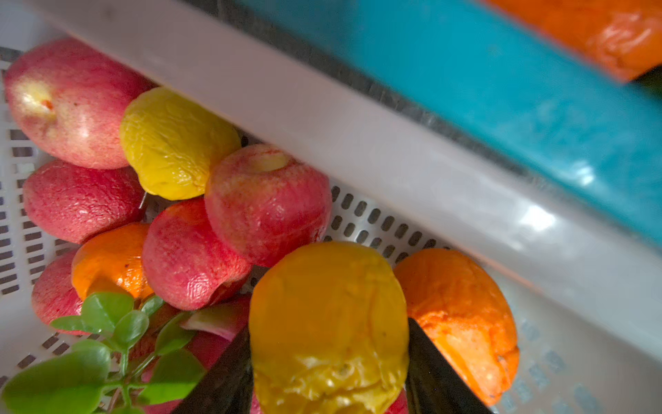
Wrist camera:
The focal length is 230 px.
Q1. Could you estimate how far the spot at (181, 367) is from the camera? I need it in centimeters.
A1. The camera is 11.3 cm from the spot at (181, 367).

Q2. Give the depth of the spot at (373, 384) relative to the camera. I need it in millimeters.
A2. It's roughly 72 mm from the lens.

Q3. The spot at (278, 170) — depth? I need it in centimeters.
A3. Roughly 10.3 cm from the viewpoint.

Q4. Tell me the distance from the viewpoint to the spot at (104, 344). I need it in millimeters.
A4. The depth is 110 mm.

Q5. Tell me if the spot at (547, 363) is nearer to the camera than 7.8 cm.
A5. No.

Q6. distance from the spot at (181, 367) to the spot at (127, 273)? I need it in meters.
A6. 0.066 m or so.

